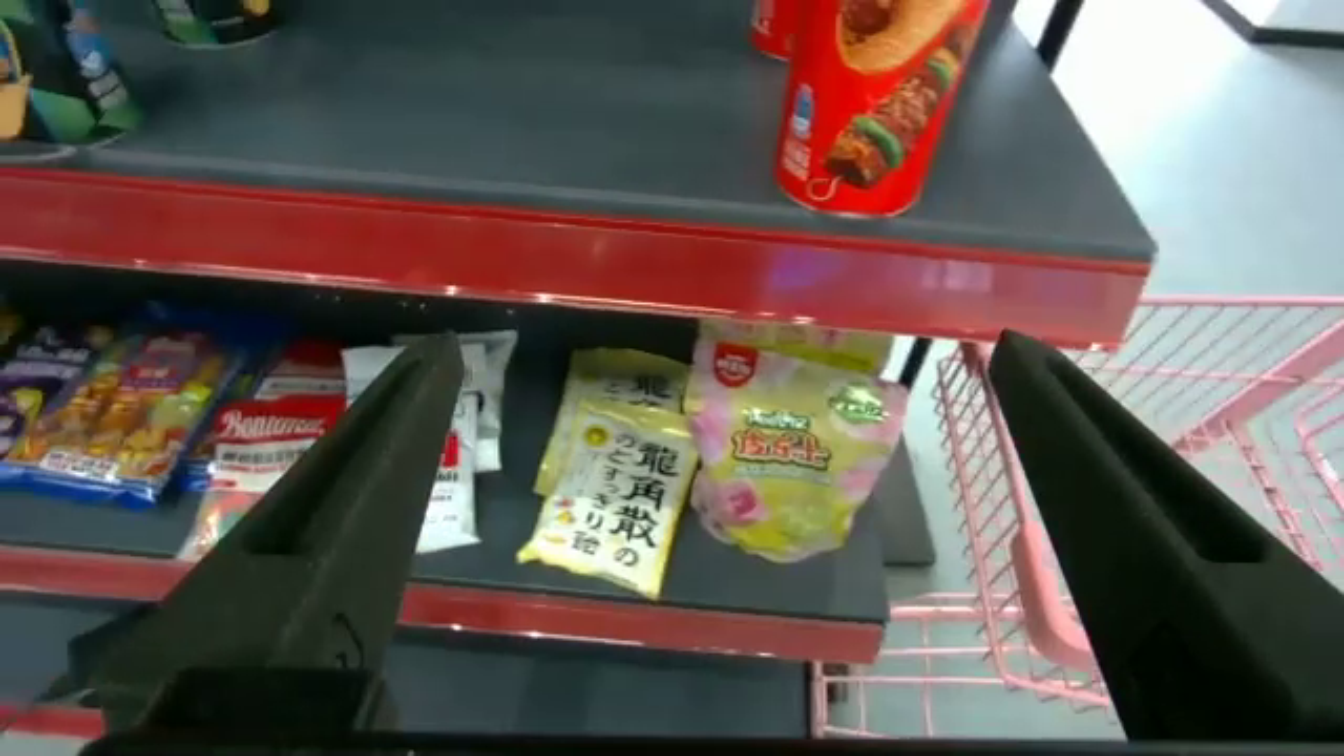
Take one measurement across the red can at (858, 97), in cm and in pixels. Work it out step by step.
Physical span ≈ 6.1 cm
Edges: (788, 86), (947, 112)
Span in the image = √((947 - 788)² + (112 - 86)²) = 161 px
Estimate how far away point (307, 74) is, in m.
0.369
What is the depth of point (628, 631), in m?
0.621
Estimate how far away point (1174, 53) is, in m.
2.697
